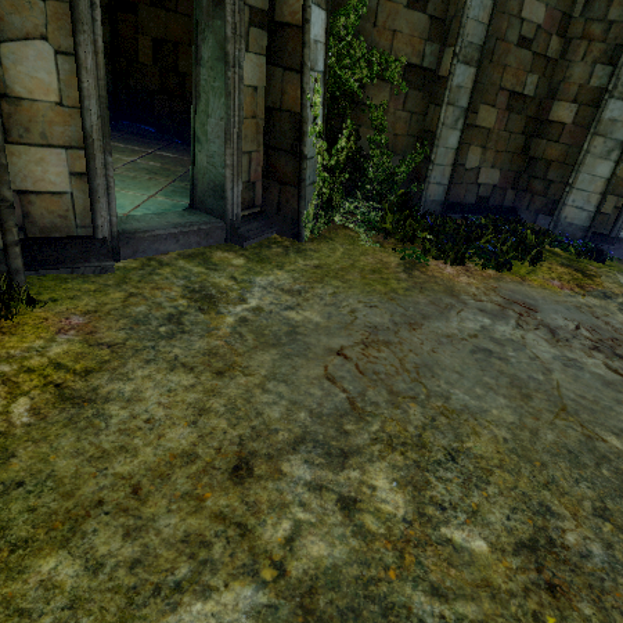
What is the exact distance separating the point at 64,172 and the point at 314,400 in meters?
3.74

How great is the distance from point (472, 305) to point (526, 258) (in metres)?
2.70

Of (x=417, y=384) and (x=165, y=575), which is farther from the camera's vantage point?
(x=417, y=384)

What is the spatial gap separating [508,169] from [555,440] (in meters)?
9.15

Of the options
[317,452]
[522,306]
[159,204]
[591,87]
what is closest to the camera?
[317,452]

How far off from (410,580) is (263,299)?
363 centimetres

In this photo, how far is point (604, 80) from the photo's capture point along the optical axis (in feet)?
32.1

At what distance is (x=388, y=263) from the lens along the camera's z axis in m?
6.91

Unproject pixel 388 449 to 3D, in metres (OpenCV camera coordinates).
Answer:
(0.61, 1.07, 3.37)

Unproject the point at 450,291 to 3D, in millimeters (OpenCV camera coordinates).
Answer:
(2056, -291, 6314)

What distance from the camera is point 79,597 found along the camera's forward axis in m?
2.24

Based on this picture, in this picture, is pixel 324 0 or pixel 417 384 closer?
pixel 417 384

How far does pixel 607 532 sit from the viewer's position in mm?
2897

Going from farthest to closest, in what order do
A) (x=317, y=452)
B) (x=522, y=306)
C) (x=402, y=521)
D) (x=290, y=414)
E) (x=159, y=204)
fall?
(x=159, y=204) > (x=522, y=306) > (x=290, y=414) > (x=317, y=452) > (x=402, y=521)

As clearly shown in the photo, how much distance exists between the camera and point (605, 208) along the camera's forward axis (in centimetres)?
1062

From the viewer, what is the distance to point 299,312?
5.25 meters

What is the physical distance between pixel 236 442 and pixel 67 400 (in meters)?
1.26

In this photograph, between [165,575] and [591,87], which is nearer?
[165,575]

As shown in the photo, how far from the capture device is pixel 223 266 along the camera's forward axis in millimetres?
6171

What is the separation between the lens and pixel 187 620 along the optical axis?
7.17ft

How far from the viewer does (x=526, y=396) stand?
4.26 meters

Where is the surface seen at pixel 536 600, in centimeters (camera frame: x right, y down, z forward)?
(130, 166, 239)

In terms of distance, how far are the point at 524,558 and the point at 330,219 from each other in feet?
19.6
